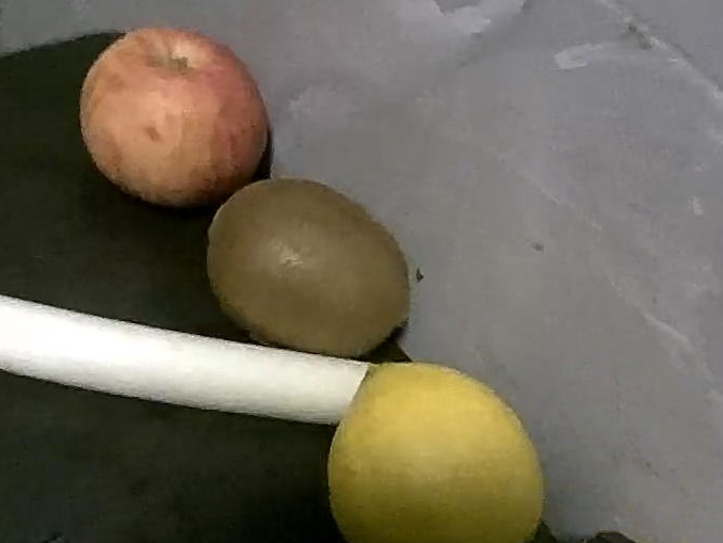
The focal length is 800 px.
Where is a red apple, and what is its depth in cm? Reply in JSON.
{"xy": [170, 114], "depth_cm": 24.2}
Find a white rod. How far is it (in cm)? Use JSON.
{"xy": [43, 334], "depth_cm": 21.1}
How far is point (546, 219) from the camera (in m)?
0.201
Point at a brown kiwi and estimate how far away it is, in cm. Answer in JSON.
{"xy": [308, 265], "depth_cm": 22.4}
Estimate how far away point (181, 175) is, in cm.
25.1
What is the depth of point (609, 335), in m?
0.199
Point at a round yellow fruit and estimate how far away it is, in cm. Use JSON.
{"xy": [432, 478], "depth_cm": 18.6}
